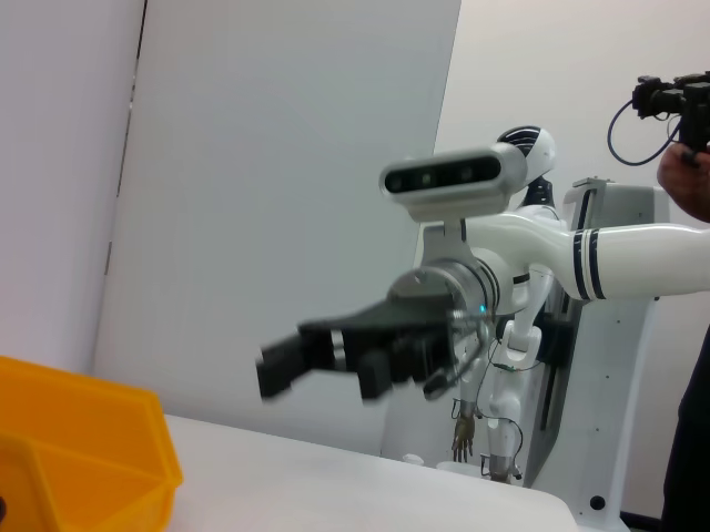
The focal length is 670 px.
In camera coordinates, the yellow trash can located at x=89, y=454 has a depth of 534 mm.
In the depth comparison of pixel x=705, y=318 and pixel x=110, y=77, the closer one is pixel x=110, y=77.
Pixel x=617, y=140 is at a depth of 2652 mm.
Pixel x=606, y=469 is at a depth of 2051 mm.
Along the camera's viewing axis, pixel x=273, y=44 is 860 mm out.
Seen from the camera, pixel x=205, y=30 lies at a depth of 870 mm.
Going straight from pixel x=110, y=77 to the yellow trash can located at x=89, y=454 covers 484 mm.
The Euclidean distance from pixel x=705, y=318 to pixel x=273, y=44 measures 2535 mm.
